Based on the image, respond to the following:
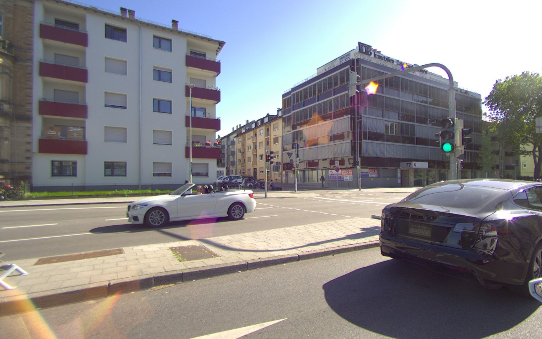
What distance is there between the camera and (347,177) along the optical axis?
127 feet

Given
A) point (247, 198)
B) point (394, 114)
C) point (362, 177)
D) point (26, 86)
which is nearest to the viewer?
point (247, 198)

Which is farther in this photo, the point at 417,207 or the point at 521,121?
the point at 521,121

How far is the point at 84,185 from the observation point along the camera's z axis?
21942 mm

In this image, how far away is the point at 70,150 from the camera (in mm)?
21402

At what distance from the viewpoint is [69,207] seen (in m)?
14.2

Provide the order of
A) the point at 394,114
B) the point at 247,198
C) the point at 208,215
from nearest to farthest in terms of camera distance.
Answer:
the point at 208,215, the point at 247,198, the point at 394,114

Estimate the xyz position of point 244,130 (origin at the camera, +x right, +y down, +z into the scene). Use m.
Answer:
(-7.40, -10.03, 71.24)

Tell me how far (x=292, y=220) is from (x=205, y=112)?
71.5 feet

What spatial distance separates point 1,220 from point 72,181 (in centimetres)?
1242

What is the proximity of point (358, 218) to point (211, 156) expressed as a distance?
2439 cm

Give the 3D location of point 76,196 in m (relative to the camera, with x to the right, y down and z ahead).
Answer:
(-13.52, 1.65, 19.09)

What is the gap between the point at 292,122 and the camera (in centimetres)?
4902

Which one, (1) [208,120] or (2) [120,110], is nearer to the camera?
(2) [120,110]

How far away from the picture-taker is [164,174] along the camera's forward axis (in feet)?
82.8

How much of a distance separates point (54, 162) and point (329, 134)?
32296 millimetres

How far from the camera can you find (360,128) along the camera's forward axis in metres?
37.2

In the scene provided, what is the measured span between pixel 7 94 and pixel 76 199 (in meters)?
9.60

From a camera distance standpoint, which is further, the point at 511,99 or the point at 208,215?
the point at 511,99

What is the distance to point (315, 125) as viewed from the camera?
143 ft

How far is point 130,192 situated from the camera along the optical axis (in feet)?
68.4

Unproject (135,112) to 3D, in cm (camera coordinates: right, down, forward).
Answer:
(-1178, -484, 2382)

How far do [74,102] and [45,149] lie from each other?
4526mm
